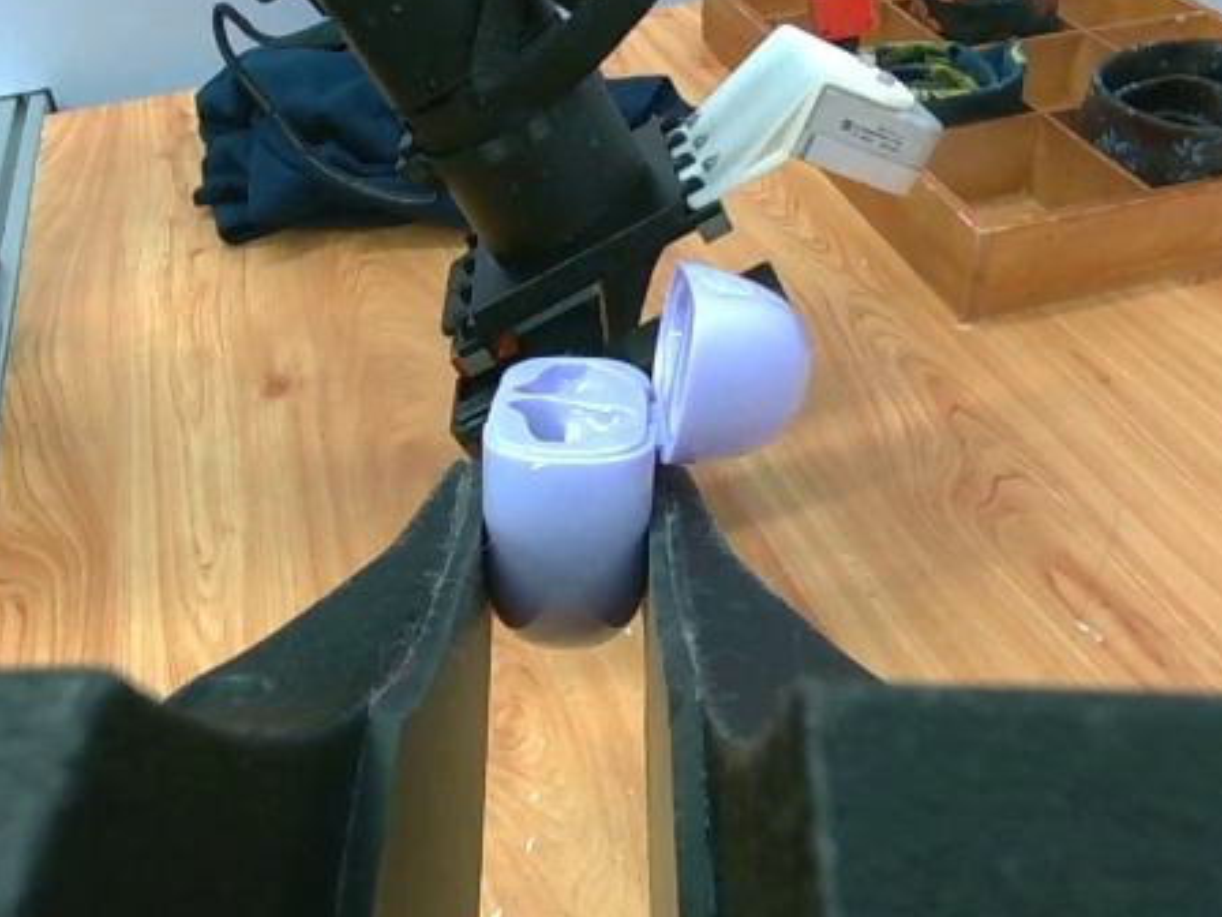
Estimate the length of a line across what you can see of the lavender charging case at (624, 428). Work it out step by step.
Actual size ~ 4.7 cm
Edges: (491, 592), (744, 281)
Size in the image = sqrt((744 - 491)**2 + (592 - 281)**2) = 401 px
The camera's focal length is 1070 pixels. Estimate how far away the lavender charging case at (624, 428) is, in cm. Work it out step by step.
Distance = focal length * actual size / size in the image = 1070 * 4.7 / 401 = 12.5 cm
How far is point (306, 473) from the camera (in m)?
0.42
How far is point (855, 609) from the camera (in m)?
0.36
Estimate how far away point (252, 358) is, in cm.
47.6
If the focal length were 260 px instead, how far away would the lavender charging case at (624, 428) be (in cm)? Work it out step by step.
Distance = focal length * actual size / size in the image = 260 * 4.7 / 401 = 3.0 cm
